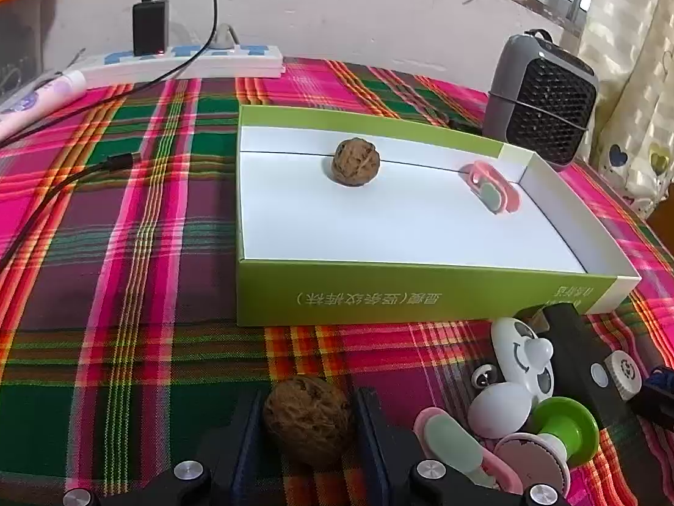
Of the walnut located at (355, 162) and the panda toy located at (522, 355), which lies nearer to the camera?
The panda toy
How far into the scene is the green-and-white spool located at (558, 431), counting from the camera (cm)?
11 cm
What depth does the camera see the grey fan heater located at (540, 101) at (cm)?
26 cm
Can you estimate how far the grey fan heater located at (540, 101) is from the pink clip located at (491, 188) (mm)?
141 mm
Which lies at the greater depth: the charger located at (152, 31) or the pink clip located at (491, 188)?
The charger
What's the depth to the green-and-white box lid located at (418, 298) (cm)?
15 cm
